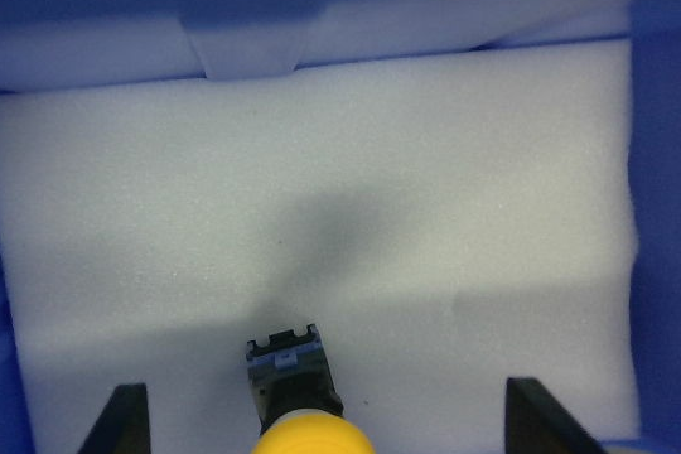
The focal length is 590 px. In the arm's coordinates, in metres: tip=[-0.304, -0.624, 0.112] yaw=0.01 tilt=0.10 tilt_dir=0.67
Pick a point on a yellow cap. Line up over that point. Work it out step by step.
Yellow cap: at (309, 448)
Spot straight below the gripper: (293, 312)
Offset right in the image ≈ -0.003 m
Offset up in the image ≈ -0.016 m
Image right, in the arm's axes = (cos(yaw), sin(yaw)) = (cos(0.01), sin(0.01)) = (1.000, 0.010)
Image up, in the arm's axes = (-sin(yaw), cos(yaw)) = (-0.010, 1.000)
Move = offset right * image right + offset up * image up = -0.003 * (1.000, 0.010) + (-0.016) * (-0.010, 1.000) = (-0.003, -0.016) m
Target = tip + move = (-0.304, -0.624) + (-0.003, -0.016) = (-0.307, -0.640) m
Distance to move = sqrt((-0.003)^2 + (-0.016)^2) = 0.016 m
Lined up to begin with (within 0.02 m)? 0.016 < 0.02, so yes
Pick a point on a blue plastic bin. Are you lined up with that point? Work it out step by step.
Blue plastic bin: at (267, 13)
Spot straight below the gripper: (293, 312)
Offset right in the image ≈ -0.015 m
Offset up in the image ≈ 0.095 m
Image right, in the arm's axes = (cos(yaw), sin(yaw)) = (cos(0.01), sin(0.01)) = (1.000, 0.010)
Image up, in the arm's axes = (-sin(yaw), cos(yaw)) = (-0.010, 1.000)
Move = offset right * image right + offset up * image up = -0.015 * (1.000, 0.010) + 0.095 * (-0.010, 1.000) = (-0.016, 0.095) m
Target = tip + move = (-0.304, -0.624) + (-0.016, 0.095) = (-0.320, -0.529) m
Distance to move = sqrt((-0.016)^2 + 0.095^2) = 0.096 m
Lined up (within 0.02 m)? 0.096 >= 0.02, so no
